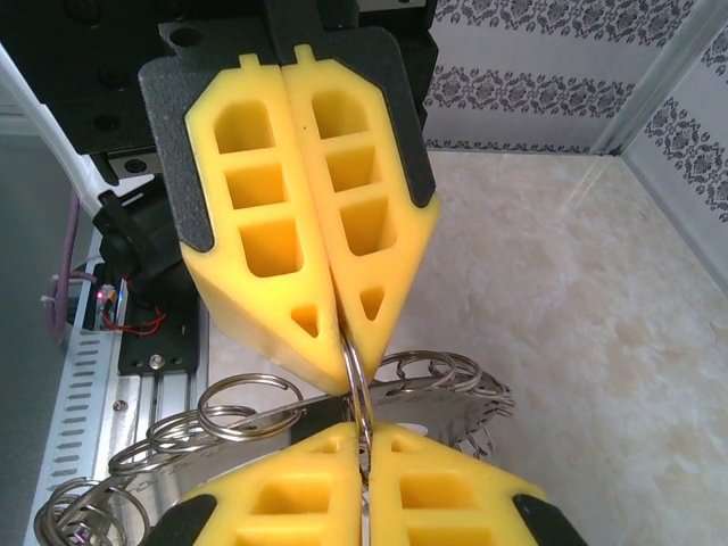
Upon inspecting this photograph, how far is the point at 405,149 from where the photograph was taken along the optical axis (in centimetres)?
9.1

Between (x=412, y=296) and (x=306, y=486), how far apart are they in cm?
46.9

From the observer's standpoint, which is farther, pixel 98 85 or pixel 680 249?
pixel 680 249

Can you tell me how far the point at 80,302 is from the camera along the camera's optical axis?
457mm

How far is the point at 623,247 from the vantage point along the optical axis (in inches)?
25.91

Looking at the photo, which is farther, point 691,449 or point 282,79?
point 691,449

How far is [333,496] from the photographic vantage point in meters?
0.064

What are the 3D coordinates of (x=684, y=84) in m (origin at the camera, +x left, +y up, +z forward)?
(-0.528, 0.319, 0.730)

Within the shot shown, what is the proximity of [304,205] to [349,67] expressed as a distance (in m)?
0.031

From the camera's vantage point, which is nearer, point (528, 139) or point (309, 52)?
point (309, 52)

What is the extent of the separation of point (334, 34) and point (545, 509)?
92mm

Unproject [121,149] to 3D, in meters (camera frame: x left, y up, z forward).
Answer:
(0.067, 0.035, 0.122)

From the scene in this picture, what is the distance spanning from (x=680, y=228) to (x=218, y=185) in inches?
32.85

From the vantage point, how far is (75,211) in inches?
14.26

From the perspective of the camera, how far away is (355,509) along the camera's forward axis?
6.2 centimetres

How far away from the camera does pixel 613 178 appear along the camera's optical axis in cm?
76.1

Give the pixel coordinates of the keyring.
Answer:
(360, 385)

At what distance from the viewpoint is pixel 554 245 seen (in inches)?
24.98
